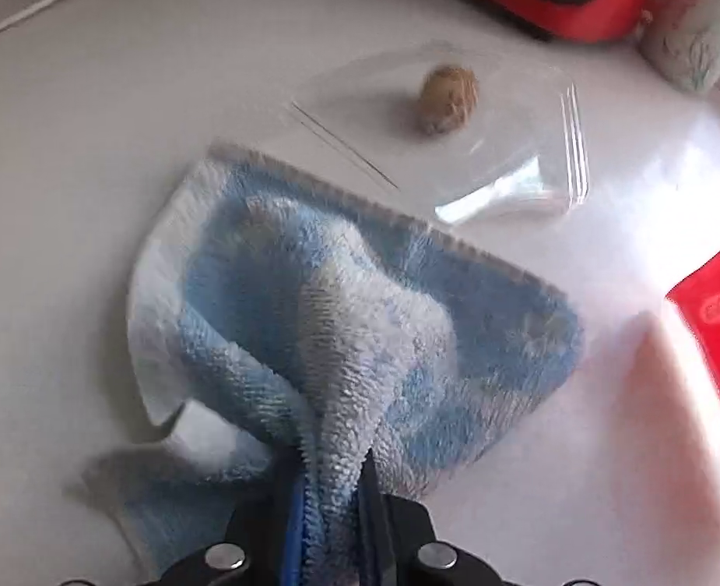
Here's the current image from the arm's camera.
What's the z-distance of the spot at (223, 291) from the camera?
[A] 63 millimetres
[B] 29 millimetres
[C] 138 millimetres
C
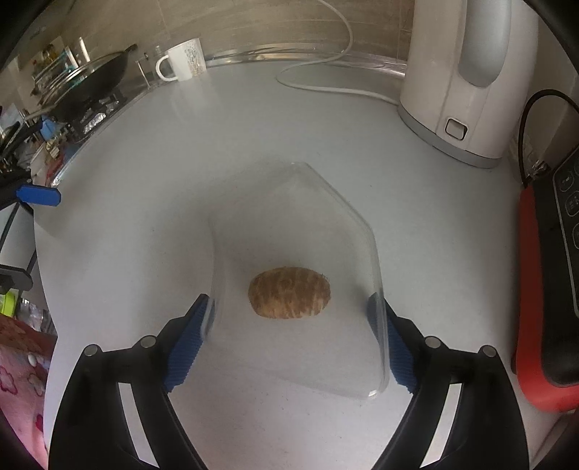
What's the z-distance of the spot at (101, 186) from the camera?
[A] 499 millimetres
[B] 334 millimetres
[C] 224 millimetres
C
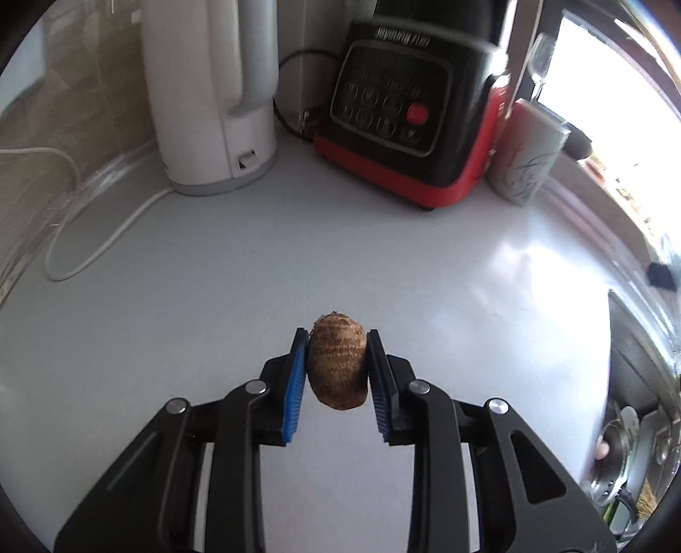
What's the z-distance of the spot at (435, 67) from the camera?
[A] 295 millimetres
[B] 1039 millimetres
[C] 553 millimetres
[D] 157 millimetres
D
